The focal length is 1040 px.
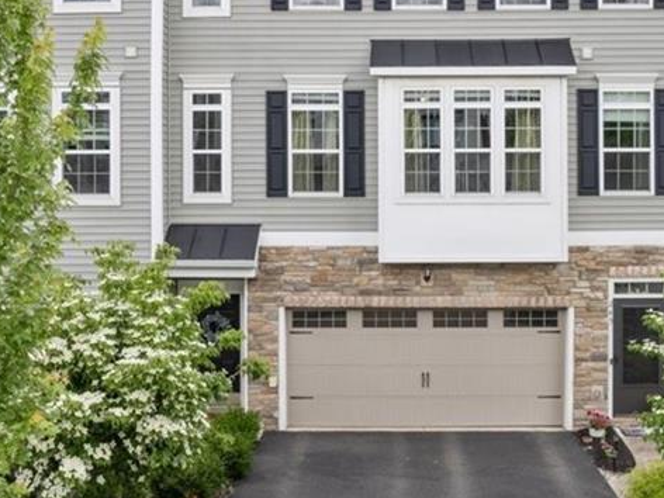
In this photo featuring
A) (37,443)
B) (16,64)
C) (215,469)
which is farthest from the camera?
(215,469)

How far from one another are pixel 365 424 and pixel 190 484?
201 inches

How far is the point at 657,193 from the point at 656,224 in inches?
21.8

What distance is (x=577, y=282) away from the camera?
60.7 feet

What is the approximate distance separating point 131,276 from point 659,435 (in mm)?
6611

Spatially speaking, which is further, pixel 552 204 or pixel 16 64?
pixel 552 204

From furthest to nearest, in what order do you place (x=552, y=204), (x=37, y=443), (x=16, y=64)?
(x=552, y=204)
(x=37, y=443)
(x=16, y=64)

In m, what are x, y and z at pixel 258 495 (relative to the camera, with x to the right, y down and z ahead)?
(-1.06, 3.58, 15.64)

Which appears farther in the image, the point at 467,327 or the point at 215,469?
the point at 467,327

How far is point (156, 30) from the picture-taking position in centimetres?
1805

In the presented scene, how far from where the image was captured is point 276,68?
61.3 feet

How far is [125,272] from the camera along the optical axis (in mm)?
12637

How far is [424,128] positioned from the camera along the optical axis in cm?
1817

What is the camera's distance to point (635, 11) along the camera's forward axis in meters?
18.2

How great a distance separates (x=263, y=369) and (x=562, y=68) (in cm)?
743

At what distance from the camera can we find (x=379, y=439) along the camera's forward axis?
1860 cm

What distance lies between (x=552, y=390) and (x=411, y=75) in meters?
6.25

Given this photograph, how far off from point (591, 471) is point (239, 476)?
546 centimetres

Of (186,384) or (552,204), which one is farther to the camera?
(552,204)

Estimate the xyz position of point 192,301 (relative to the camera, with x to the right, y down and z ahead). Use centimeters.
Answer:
(-166, 62, 1263)

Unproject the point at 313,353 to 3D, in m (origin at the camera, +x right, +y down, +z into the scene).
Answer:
(-0.33, 1.88, 19.15)

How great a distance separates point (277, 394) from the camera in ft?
62.8

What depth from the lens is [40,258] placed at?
6.68 m
